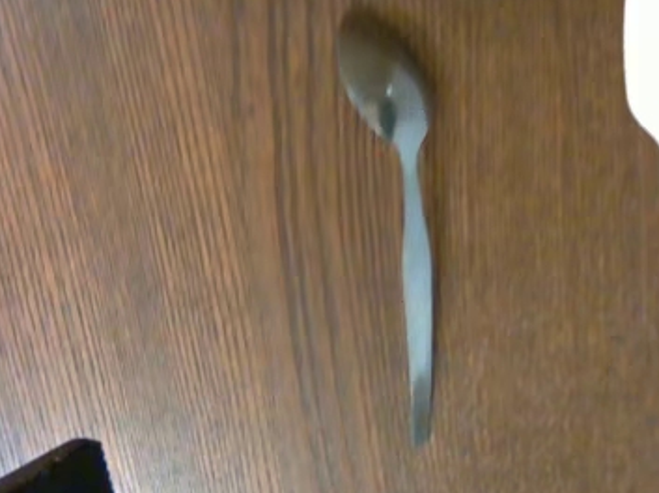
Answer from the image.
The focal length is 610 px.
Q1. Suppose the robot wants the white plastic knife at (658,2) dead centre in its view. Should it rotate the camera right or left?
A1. right

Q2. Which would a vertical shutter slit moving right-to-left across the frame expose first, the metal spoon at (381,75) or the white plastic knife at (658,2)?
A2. the white plastic knife

